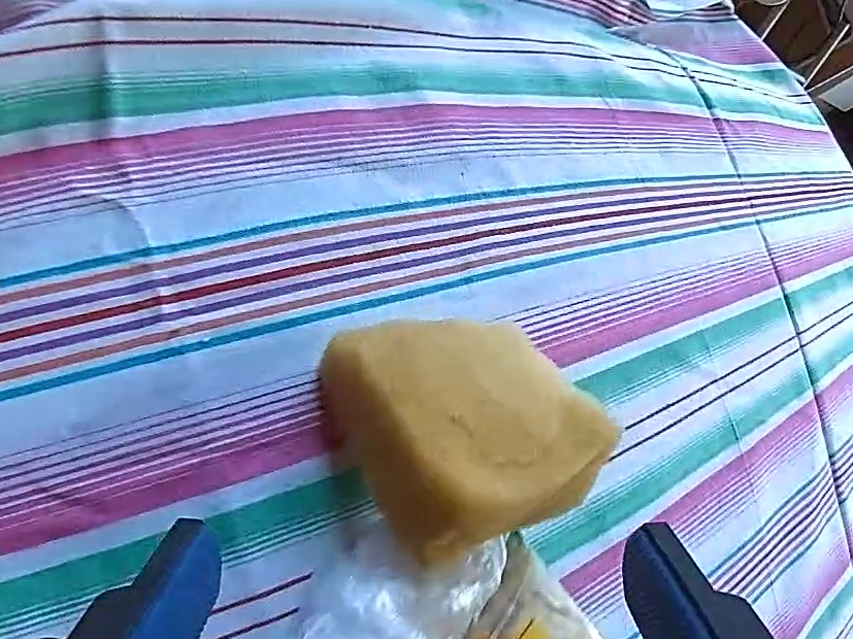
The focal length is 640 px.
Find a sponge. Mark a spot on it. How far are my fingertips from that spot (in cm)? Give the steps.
Where the fingertips would meet: pixel (418, 519), depth ≈ 13.1 cm
Sponge: pixel (472, 440), depth ≈ 15.1 cm
Ahead = object depth - fingertip depth = 15.1 - 13.1 = 2.0 cm
Right of the fingertips ≈ 1.3 cm
Down from the fingertips ≈ -1.4 cm
Straight-line distance = √(ahead² + right² + down²) = √(2.0² + 1.3² + (-1.4)²) = 2.8 cm
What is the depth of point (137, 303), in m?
0.165
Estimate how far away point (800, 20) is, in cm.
135.6
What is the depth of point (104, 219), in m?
0.164
